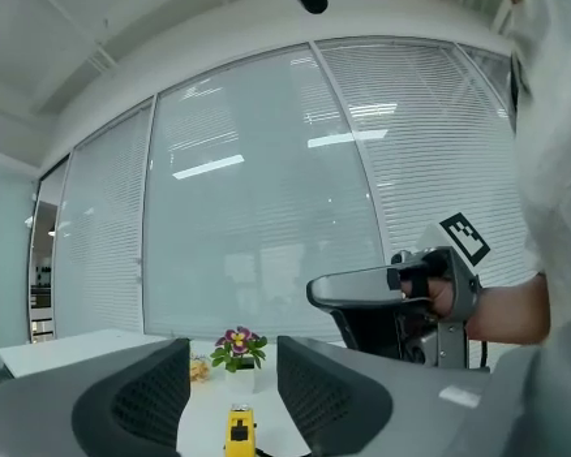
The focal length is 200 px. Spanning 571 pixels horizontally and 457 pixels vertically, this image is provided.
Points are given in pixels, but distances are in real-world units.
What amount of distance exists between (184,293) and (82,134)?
187.0 centimetres

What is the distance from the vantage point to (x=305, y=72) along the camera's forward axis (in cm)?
97.6

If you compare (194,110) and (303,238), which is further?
(194,110)

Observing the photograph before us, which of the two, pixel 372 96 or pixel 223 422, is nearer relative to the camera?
pixel 223 422

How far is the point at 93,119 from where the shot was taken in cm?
115.7

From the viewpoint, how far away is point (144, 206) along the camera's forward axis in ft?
2.88

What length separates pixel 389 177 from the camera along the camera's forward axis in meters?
0.80

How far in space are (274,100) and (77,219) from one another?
5.131 ft

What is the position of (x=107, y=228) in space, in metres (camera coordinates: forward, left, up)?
(0.883, 1.060, 0.018)

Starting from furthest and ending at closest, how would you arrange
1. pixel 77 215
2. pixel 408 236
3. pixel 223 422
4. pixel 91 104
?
1. pixel 91 104
2. pixel 77 215
3. pixel 408 236
4. pixel 223 422

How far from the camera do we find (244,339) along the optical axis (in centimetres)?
38.3

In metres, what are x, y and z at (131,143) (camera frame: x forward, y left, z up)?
(1.027, 1.015, 0.613)

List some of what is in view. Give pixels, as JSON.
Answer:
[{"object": "tape measure", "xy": [239, 443]}]

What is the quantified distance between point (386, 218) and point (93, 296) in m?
1.60

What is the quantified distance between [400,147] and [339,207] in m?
0.41

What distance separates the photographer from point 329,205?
796 millimetres

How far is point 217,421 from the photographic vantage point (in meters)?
0.26

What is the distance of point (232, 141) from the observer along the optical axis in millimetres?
914
